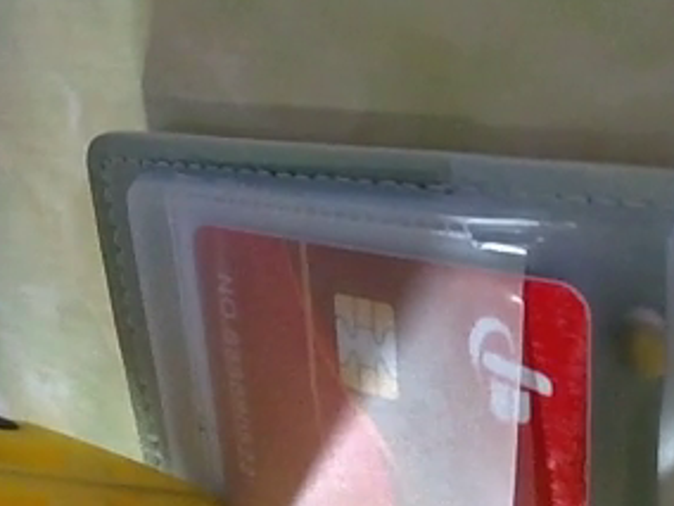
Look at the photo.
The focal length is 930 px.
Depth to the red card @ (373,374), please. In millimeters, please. 100
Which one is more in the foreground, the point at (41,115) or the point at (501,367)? point at (501,367)
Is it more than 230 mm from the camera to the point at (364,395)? No.
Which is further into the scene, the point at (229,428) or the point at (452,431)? point at (229,428)
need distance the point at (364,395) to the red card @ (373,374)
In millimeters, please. 3
